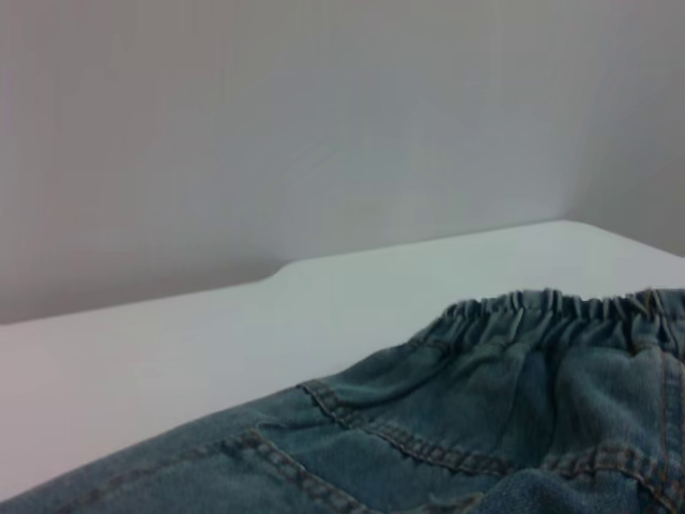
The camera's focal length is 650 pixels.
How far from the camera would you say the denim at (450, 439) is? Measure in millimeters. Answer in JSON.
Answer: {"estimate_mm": 282}
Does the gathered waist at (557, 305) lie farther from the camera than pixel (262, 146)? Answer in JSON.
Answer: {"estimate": false}
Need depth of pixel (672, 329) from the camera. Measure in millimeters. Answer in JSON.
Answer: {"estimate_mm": 285}
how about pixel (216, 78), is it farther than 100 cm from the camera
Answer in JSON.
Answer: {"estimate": false}
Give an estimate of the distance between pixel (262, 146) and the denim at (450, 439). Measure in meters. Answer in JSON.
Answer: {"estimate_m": 0.254}
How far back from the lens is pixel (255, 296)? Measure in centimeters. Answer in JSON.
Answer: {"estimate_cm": 44.0}
